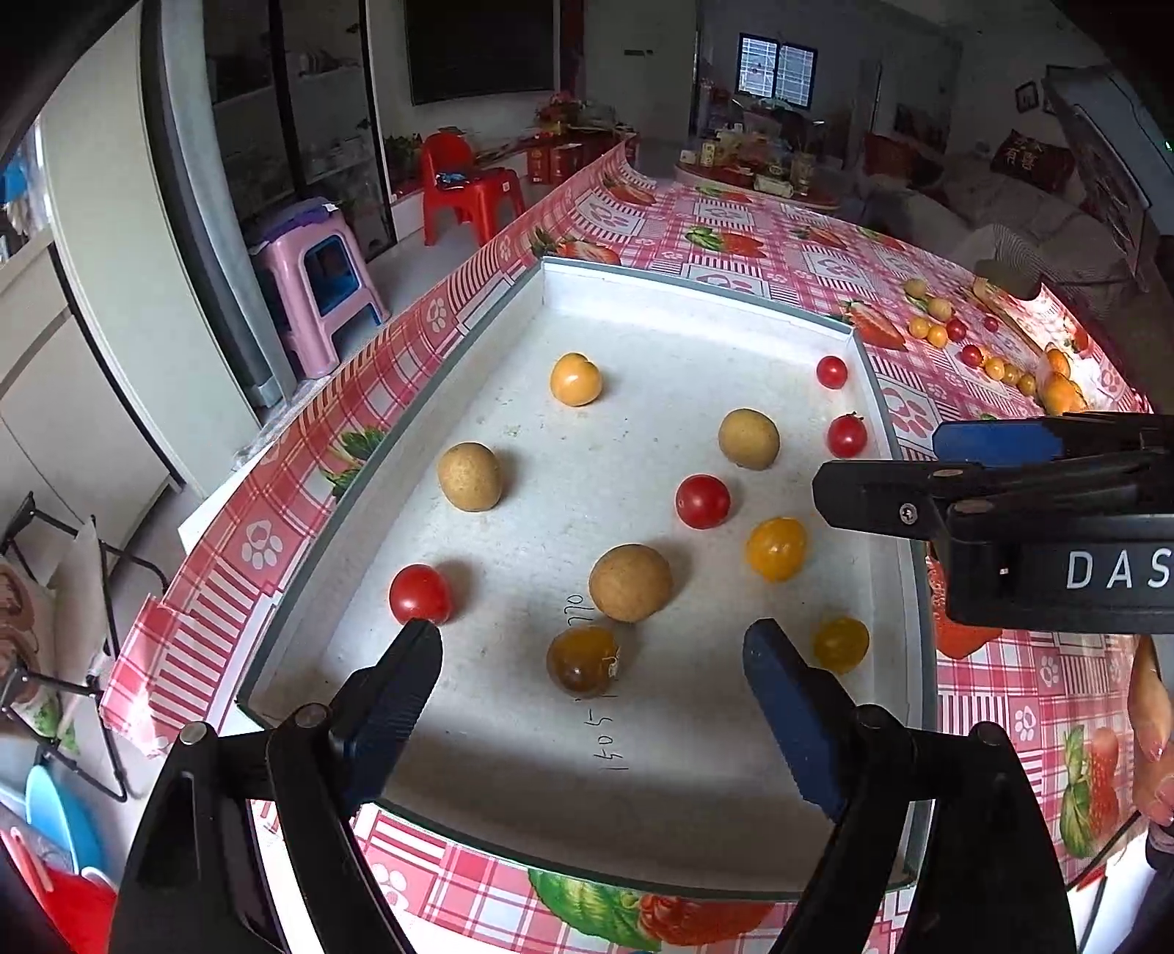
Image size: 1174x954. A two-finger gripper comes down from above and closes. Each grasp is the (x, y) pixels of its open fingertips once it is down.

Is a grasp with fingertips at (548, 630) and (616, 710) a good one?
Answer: Yes

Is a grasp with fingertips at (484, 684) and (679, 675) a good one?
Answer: Yes

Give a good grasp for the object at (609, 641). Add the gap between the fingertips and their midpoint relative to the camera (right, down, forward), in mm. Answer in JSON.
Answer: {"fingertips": [[515, 667], [646, 674]], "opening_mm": 43, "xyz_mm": [-3, 55, 139]}

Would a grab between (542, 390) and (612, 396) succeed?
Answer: Yes

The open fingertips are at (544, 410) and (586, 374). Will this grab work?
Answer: Yes

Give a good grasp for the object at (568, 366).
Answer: [[528, 407], [616, 380]]

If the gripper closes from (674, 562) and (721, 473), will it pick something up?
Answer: Yes

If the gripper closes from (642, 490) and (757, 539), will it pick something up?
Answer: No

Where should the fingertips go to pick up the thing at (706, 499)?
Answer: [[649, 506], [746, 517]]

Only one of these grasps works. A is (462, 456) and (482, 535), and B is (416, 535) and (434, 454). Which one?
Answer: A

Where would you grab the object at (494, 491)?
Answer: [[467, 567], [480, 432]]

